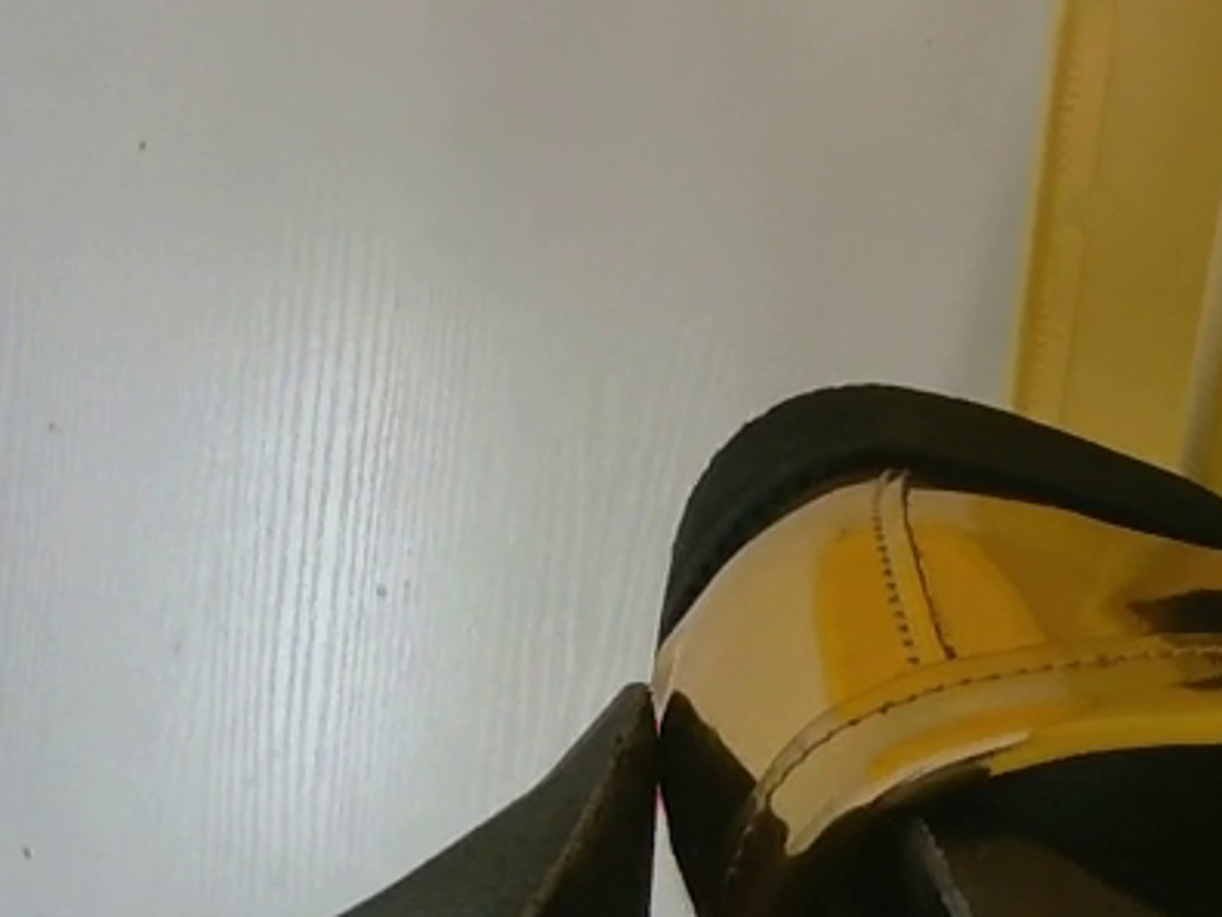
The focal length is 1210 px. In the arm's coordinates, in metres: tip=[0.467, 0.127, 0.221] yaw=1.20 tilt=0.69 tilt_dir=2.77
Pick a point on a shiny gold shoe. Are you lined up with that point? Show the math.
Shiny gold shoe: at (939, 603)
Spot straight below the gripper: (751, 705)
Gap right in the image ~ 0.019 m
Gap up in the image ~ 0.019 m
Image right, in the arm's axes = (cos(yaw), sin(yaw)) = (cos(1.20), sin(1.20)) = (0.362, 0.932)
Image up, in the arm's axes = (-sin(yaw), cos(yaw)) = (-0.932, 0.362)
Move = gap right * image right + gap up * image up = 0.019 * (0.362, 0.932) + 0.019 * (-0.932, 0.362) = (-0.011, 0.025) m
Goal = tip + move = (0.467, 0.127) + (-0.011, 0.025) = (0.456, 0.152) m
Distance to move = sqrt((-0.011)**2 + 0.025**2) = 0.027 m
Lined up (within 0.02 m)? 0.027 >= 0.02, so no
